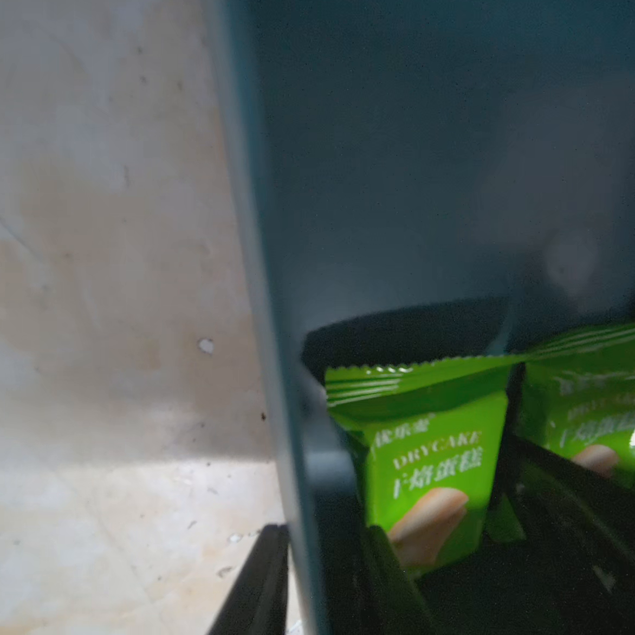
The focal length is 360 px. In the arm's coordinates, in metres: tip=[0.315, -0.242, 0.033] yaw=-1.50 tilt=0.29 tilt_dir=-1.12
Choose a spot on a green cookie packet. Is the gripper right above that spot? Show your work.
Green cookie packet: pixel (420, 416)
Spot straight below the gripper: (288, 469)
Error right in the image ≈ 0.023 m
Error up in the image ≈ 0.035 m
Image right, in the arm's axes = (cos(yaw), sin(yaw)) = (cos(-1.50), sin(-1.50)) = (0.071, -0.997)
Image up, in the arm's axes = (-sin(yaw), cos(yaw)) = (0.997, 0.071)
Move = error right × image right + error up × image up = 0.023 × (0.071, -0.997) + 0.035 × (0.997, 0.071) = (0.037, -0.020) m
Goal = tip + move = (0.315, -0.242) + (0.037, -0.020) = (0.352, -0.262) m
Length of the move = √(0.037² + (-0.020)²) = 0.042 m
Lined up (within 0.02 m)? 0.042 ≥ 0.02, so no
